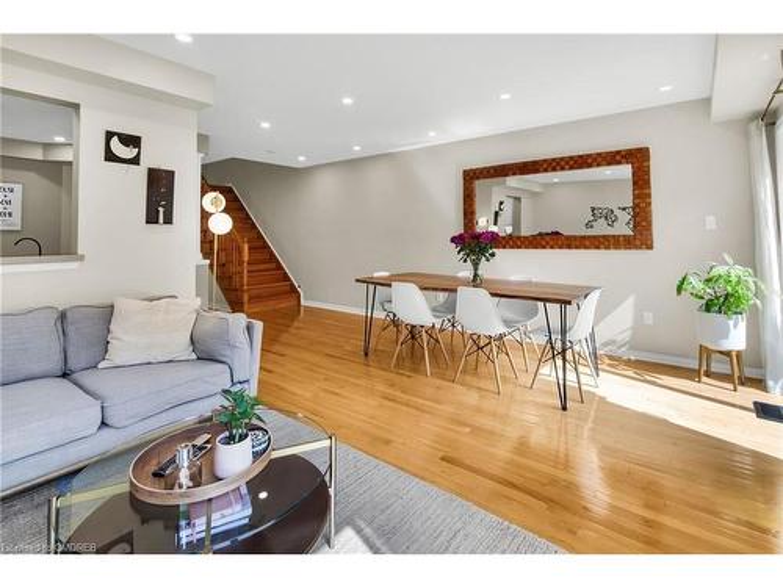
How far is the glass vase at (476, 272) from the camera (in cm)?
365.4
